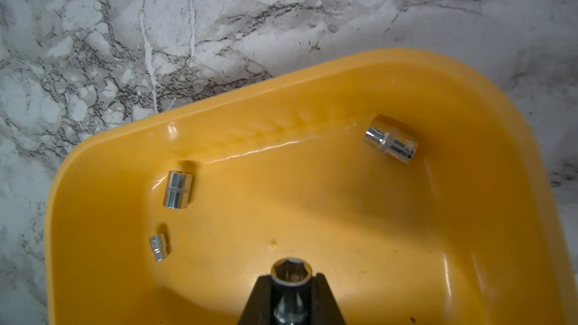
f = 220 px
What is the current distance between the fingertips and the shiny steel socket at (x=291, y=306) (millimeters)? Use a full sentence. The distance from the fingertips to the shiny steel socket at (x=291, y=306) is 17 millimeters.
